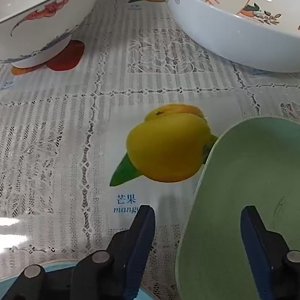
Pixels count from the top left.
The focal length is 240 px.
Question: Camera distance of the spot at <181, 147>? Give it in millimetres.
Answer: Somewhere near 152 millimetres.

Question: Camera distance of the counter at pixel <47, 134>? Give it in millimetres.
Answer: Somewhere near 168 millimetres.

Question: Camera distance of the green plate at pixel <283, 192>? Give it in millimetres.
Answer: Somewhere near 139 millimetres.

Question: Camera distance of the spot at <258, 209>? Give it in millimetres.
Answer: Somewhere near 134 millimetres.

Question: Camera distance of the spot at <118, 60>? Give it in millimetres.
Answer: Somewhere near 205 millimetres.

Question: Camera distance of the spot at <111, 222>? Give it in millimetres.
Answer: Somewhere near 136 millimetres.

